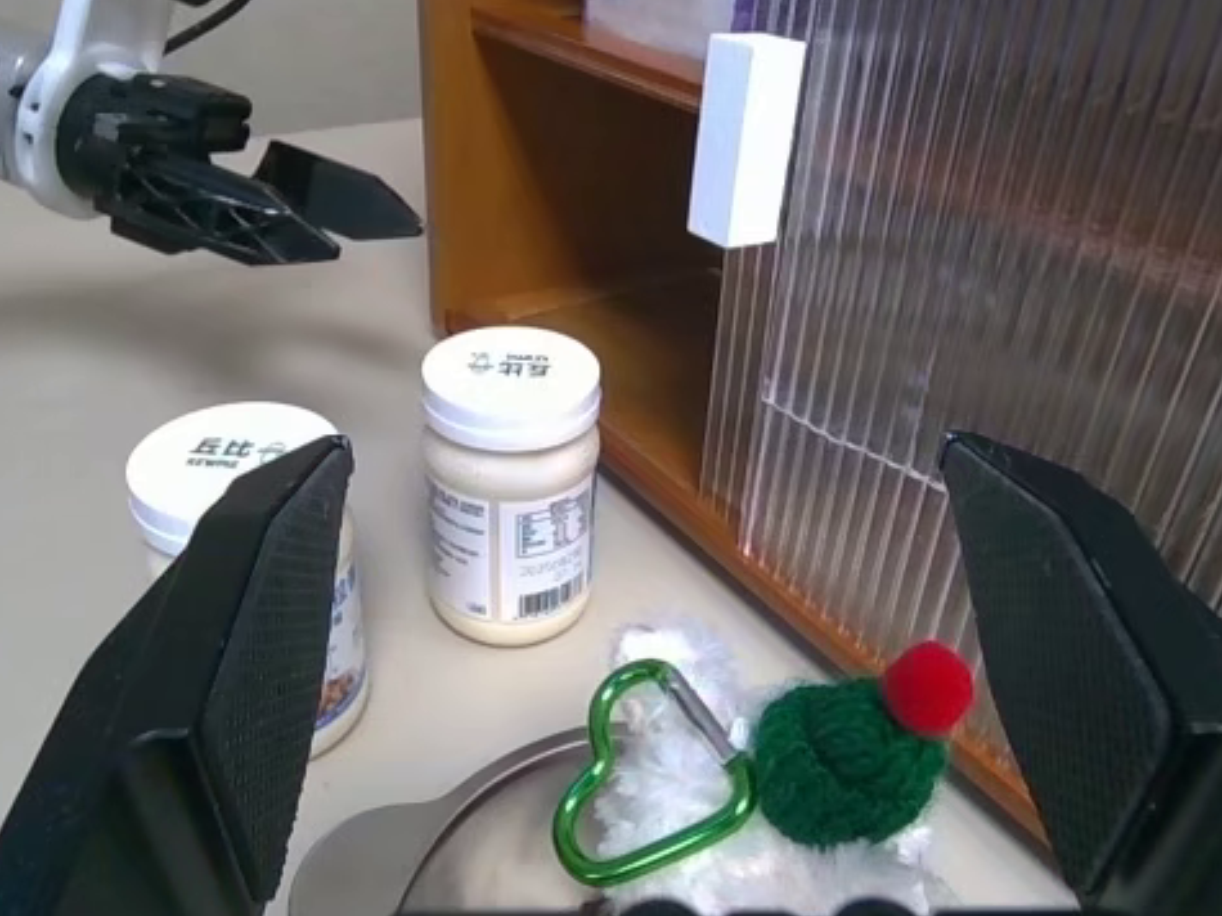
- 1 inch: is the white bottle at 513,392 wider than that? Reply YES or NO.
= YES.
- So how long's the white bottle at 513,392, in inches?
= 4.0
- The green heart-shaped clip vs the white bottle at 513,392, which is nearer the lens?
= green heart-shaped clip
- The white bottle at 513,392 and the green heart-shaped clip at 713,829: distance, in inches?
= 5.7
